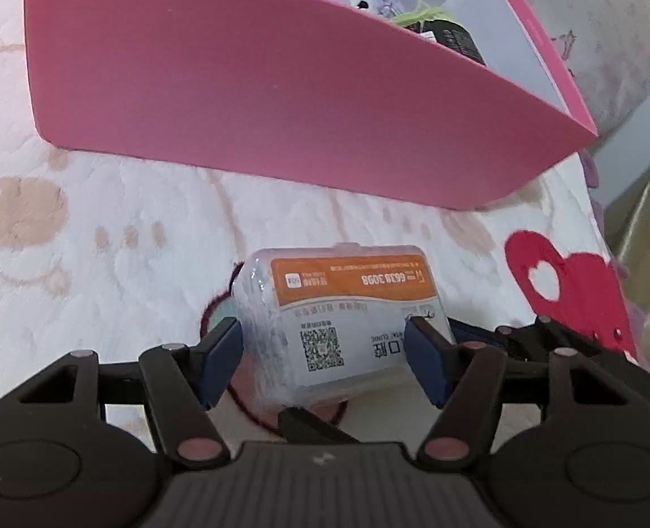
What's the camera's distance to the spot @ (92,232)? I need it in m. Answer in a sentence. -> The spot @ (92,232) is at a depth of 0.164 metres.
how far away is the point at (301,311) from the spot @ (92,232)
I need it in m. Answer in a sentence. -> Taking depth into account, the spot @ (92,232) and the point at (301,311) are 0.099 metres apart.
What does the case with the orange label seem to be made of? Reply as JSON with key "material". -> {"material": "clear plastic"}
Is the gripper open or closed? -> Partly open, around a clear case
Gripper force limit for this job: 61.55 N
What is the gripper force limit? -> The gripper force limit is 61.55 N.
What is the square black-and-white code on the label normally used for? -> Scanning with a phone
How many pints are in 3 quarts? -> 6 pints
